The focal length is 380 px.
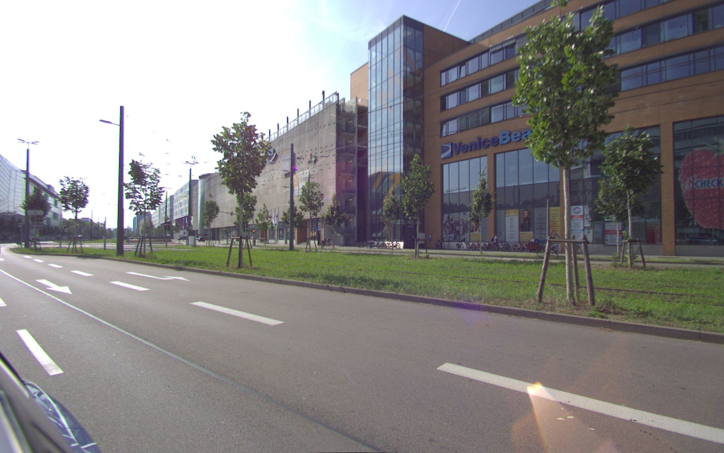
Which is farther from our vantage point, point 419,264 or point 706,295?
point 419,264

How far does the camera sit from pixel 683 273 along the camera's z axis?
14324 millimetres

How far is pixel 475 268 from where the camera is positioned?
17874 mm

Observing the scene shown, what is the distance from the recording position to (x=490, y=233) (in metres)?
41.2

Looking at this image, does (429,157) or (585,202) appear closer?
(585,202)

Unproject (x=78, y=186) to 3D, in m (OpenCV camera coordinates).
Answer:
(-22.33, -3.02, 30.22)

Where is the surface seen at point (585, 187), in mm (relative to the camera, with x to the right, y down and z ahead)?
(20990, -3333, 34484)

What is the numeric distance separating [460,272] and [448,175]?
32795mm

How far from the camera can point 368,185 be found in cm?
6099

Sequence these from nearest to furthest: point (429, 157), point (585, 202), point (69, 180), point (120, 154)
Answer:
point (120, 154) < point (69, 180) < point (585, 202) < point (429, 157)

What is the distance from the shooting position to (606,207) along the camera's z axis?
26.6 m

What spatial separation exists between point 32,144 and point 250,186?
145 feet

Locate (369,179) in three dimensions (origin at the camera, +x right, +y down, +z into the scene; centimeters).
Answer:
(193, -640, 5436)

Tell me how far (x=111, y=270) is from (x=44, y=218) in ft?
94.8

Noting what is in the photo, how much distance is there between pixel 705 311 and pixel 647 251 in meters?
29.4

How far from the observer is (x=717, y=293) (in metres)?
9.78

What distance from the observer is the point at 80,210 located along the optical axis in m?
30.0

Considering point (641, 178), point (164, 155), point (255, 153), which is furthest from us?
point (164, 155)

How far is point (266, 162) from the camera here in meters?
15.5

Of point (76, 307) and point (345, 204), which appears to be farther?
point (345, 204)

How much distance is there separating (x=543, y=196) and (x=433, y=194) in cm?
1858

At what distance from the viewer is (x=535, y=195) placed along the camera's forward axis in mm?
37915

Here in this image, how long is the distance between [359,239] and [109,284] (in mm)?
51941
